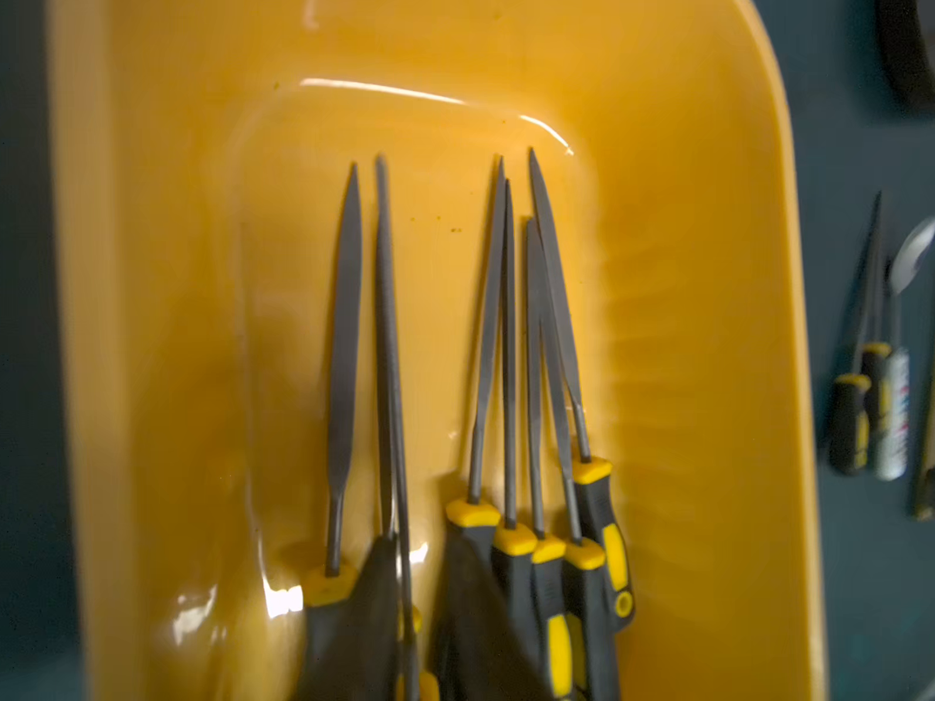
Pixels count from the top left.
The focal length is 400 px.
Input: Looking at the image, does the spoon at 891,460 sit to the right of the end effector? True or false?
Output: true
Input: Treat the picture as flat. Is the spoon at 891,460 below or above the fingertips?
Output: In the picture, the spoon at 891,460 is above the fingertips.
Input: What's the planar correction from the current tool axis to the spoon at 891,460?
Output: Shift 31.9 centimetres right and 10.3 centimetres down.
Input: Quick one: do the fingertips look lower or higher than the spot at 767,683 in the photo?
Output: The fingertips are higher in the photo.
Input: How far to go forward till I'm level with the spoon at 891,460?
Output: 14.3 centimetres along the approach axis.
